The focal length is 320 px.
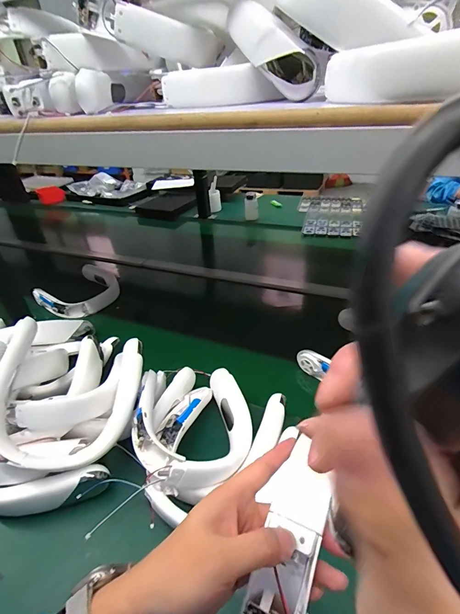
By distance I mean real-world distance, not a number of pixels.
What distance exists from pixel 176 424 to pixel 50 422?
188 millimetres

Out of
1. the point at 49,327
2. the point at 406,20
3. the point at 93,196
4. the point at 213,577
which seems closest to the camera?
the point at 213,577

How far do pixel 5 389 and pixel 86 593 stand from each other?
1.023 feet

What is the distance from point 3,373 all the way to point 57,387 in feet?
0.575

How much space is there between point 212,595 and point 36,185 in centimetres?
251.7

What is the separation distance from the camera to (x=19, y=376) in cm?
48.1

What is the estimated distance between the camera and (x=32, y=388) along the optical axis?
1.908ft

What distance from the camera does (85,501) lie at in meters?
0.458

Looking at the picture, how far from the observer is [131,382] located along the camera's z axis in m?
0.504

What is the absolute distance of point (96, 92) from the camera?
0.438m

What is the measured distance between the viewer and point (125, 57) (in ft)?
1.493

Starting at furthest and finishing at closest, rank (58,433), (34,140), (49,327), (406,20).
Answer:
1. (49,327)
2. (58,433)
3. (34,140)
4. (406,20)

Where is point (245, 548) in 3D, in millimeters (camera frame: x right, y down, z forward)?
(10, 162, 216)

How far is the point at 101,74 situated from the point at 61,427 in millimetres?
507

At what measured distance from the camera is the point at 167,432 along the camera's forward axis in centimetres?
47.0

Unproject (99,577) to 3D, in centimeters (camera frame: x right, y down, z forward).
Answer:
(-9.8, 20.3, 24.3)

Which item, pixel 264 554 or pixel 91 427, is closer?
pixel 264 554

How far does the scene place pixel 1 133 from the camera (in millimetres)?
465

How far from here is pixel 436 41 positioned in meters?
0.270

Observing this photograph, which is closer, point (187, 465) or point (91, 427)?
point (187, 465)

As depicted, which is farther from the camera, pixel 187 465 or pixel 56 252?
pixel 56 252

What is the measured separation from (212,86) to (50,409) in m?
0.519

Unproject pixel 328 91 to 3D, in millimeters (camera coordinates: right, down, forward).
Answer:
(107, -236, 353)
